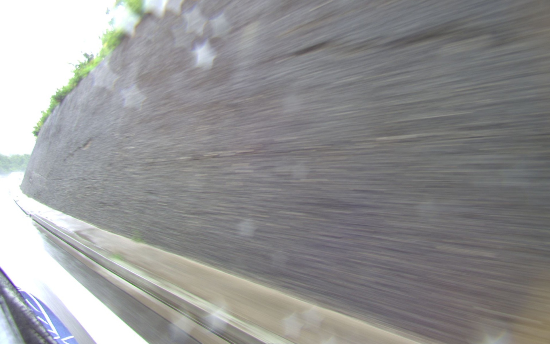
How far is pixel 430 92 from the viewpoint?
2.68 metres

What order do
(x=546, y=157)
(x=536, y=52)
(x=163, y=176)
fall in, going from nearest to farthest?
(x=546, y=157) < (x=536, y=52) < (x=163, y=176)

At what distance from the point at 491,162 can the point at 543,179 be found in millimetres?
321

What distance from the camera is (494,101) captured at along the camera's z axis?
2322mm

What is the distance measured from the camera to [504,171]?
216 centimetres

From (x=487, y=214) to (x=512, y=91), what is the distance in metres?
0.97

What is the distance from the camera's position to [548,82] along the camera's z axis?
2.14 metres

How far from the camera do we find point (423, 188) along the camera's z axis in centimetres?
254

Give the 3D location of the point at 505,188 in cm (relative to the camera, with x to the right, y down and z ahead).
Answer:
(177, 13, 215)

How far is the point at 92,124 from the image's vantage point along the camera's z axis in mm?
10734

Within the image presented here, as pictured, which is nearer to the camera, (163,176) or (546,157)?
(546,157)

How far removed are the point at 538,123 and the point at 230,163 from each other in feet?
11.6

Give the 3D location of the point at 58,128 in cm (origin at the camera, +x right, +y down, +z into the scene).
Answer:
(-1267, -247, 1703)

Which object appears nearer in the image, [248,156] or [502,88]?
[502,88]

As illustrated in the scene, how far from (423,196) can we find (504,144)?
2.24 feet

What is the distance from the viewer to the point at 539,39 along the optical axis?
2.19 m

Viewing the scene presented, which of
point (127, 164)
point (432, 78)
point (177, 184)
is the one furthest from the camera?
point (127, 164)

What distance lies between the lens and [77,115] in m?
13.4

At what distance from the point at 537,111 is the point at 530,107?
5 centimetres

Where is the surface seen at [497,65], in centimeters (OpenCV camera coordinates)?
(188, -85, 236)

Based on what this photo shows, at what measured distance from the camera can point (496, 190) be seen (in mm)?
2192

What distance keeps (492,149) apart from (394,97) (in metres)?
1.00
